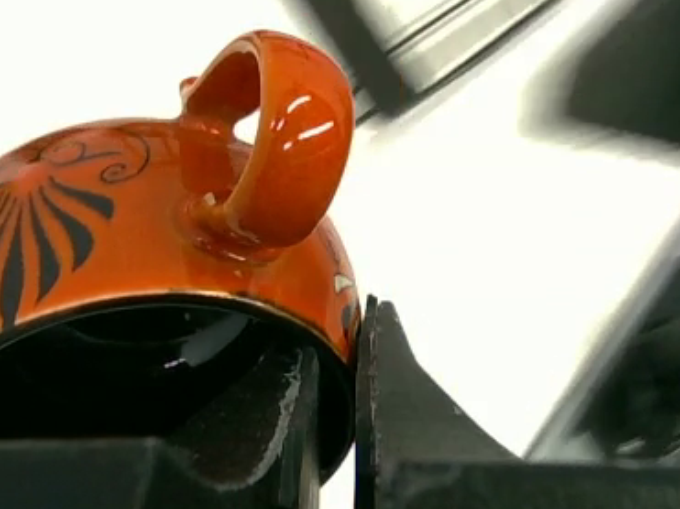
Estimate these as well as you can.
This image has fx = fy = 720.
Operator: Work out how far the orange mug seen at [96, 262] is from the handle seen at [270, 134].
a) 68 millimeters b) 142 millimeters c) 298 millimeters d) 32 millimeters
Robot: d) 32 millimeters
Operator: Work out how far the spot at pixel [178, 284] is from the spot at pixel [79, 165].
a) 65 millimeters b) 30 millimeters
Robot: b) 30 millimeters
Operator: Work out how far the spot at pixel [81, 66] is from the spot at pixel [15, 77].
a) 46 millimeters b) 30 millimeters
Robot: b) 30 millimeters
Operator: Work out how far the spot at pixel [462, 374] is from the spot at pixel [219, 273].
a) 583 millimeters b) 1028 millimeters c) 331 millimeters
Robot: c) 331 millimeters
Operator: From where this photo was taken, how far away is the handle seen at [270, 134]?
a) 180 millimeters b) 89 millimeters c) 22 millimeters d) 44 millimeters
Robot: b) 89 millimeters
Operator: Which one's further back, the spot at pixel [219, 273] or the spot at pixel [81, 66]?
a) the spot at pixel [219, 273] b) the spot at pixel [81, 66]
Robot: b) the spot at pixel [81, 66]
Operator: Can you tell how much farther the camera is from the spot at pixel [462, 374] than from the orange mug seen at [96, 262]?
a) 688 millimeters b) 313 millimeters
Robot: b) 313 millimeters
